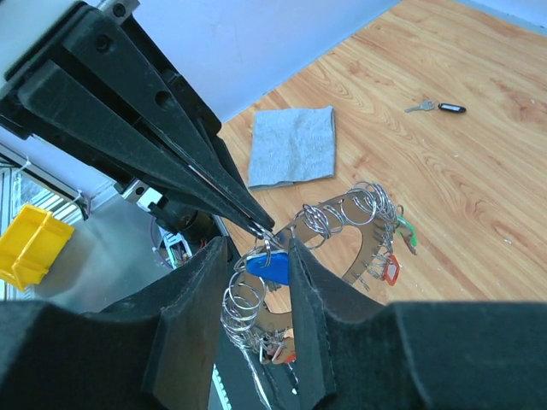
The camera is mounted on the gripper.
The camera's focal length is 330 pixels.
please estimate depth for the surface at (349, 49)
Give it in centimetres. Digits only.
79.5
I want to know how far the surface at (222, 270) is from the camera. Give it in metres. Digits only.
0.134
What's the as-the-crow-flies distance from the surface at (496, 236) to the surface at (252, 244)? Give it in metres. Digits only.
0.391
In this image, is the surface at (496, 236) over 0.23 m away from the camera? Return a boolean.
True
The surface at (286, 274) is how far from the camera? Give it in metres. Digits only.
0.175
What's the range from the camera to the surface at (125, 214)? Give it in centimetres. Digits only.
78.2
